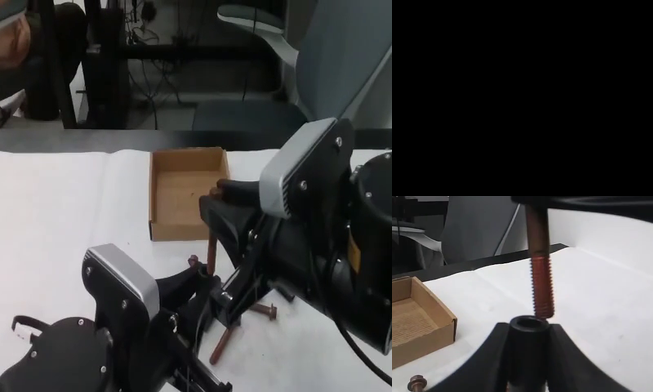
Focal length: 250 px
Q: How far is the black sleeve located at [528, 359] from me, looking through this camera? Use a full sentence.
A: Looking through the camera, the black sleeve located at [528, 359] is about 4 inches away.
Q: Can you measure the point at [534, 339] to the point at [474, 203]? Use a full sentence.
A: Measured in 3D, the distance from the point at [534, 339] to the point at [474, 203] is 39 inches.
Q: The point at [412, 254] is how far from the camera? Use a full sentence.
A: The picture puts the point at [412, 254] at a depth of 78 inches.
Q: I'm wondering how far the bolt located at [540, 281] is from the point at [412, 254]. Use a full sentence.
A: Going straight from the point at [412, 254] to the bolt located at [540, 281] covers 83 inches.
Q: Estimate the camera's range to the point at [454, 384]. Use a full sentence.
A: The z-distance from the camera to the point at [454, 384] is 3 inches.
